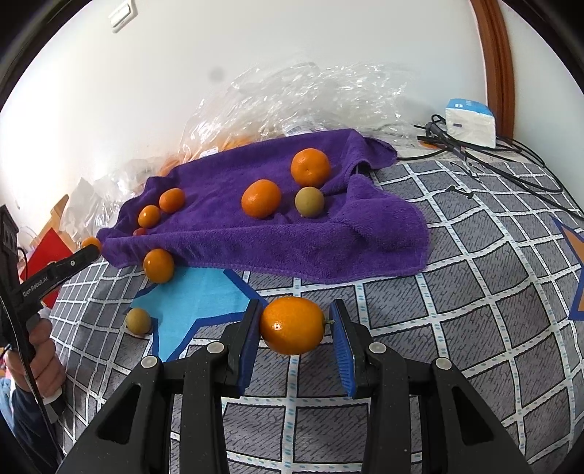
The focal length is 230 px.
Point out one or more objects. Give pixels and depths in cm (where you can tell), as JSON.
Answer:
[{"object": "white-blue box", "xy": [471, 122], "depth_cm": 22.8}, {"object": "red bag", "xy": [47, 255]}, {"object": "small brown fruit", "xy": [309, 202], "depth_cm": 19.1}, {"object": "towel", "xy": [256, 233], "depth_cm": 15.5}]

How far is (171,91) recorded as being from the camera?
14.45 inches

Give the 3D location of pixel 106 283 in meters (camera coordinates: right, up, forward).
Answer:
(-0.266, -0.050, 0.228)

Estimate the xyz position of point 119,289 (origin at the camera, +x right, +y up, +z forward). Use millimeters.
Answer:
(-218, -52, 211)

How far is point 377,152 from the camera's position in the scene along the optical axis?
258 millimetres

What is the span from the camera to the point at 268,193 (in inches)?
8.02

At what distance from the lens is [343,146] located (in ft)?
0.861

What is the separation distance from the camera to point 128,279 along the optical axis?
22.0 centimetres

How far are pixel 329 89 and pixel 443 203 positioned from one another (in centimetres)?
27.8

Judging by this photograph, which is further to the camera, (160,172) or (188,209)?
(160,172)

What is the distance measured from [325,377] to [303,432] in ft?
0.111

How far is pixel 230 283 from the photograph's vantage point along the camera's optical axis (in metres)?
0.177

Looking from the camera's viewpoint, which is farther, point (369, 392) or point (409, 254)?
point (409, 254)

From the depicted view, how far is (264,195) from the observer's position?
0.666ft

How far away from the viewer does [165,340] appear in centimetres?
14.9

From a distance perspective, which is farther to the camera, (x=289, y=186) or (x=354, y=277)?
(x=289, y=186)

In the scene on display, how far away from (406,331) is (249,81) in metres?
0.482

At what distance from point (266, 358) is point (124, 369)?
0.137m
